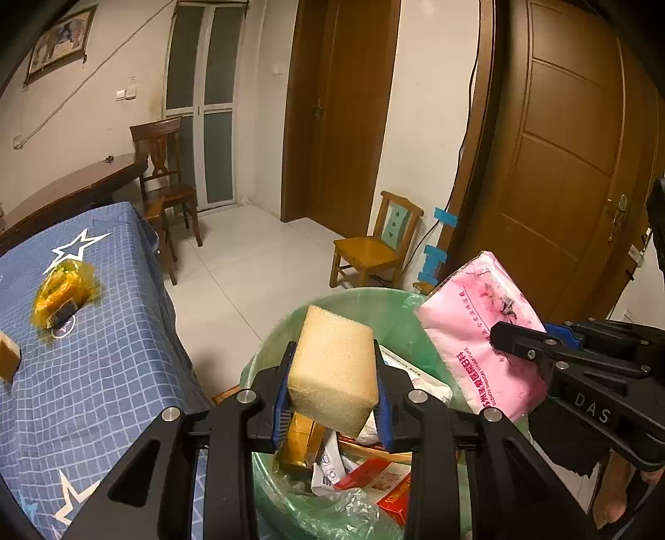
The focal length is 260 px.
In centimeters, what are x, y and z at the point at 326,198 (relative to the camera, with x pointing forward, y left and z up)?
(182.5, 4.0, 63.0)

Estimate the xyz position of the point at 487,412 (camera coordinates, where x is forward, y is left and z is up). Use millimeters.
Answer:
(61, -49, -40)

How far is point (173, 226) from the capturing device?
5.922 feet

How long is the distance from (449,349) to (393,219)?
1.098 meters

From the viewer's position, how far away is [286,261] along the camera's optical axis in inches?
60.81

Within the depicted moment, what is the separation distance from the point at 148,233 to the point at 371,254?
92.3 cm

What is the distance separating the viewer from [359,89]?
1.214m

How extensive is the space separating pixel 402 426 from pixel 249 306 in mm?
1210

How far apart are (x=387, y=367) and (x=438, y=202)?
1087 millimetres

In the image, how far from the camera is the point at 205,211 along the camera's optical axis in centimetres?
208.4

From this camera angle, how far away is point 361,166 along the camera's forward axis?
4.790 feet

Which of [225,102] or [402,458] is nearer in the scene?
[402,458]

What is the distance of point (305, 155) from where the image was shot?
5.756 ft

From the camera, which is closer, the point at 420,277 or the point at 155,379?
the point at 155,379

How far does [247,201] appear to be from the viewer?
2294 mm

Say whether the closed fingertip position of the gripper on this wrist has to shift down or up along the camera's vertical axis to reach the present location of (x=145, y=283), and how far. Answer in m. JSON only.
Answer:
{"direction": "up", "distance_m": 0.035}

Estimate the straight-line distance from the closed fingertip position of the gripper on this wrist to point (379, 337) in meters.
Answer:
0.153

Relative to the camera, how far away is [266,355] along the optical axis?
183 millimetres

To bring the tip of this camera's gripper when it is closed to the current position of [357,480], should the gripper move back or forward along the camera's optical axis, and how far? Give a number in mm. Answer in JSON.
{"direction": "forward", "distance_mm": 52}

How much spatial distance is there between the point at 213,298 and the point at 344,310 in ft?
3.776

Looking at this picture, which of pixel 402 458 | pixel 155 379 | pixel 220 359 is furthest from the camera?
pixel 220 359

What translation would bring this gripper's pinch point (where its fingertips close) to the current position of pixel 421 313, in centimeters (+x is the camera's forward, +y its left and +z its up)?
(2.1, -5.7, 1.6)

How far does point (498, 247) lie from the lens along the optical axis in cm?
102.6

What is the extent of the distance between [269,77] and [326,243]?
1441 mm

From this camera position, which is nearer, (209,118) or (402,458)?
(402,458)

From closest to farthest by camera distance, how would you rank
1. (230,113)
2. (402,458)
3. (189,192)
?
(402,458), (189,192), (230,113)

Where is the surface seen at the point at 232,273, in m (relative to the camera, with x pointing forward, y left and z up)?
(1.395, 0.575, 0.056)
